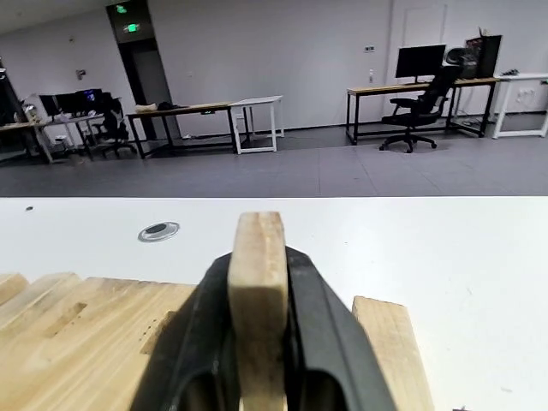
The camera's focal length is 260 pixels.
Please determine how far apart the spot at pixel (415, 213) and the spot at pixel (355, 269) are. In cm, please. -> It comes to 13.2 cm.
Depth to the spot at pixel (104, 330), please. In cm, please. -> About 17.6 cm.
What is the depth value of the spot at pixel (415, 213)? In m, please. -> Roughly 0.323 m.
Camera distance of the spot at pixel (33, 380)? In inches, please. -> The spot at pixel (33, 380) sits about 5.9 in away.
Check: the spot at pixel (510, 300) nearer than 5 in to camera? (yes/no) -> No.
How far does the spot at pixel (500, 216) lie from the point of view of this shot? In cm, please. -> Estimated at 29.7 cm.
